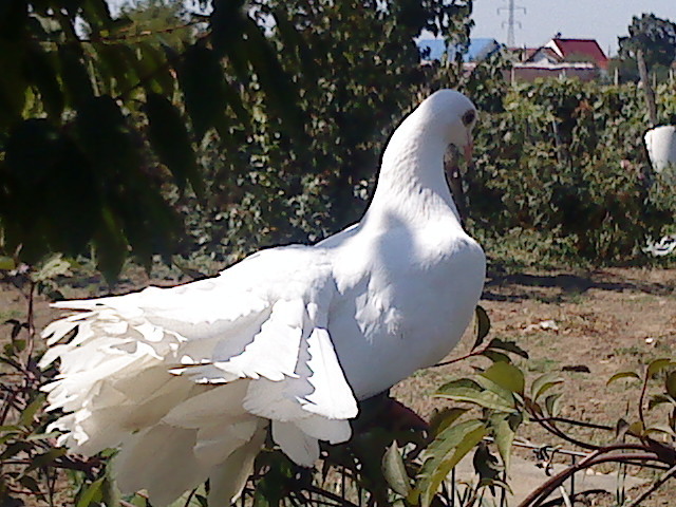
### What gripper opening do I need for the thin twig near (x=573, y=423)? No need to be exact.
3 mm

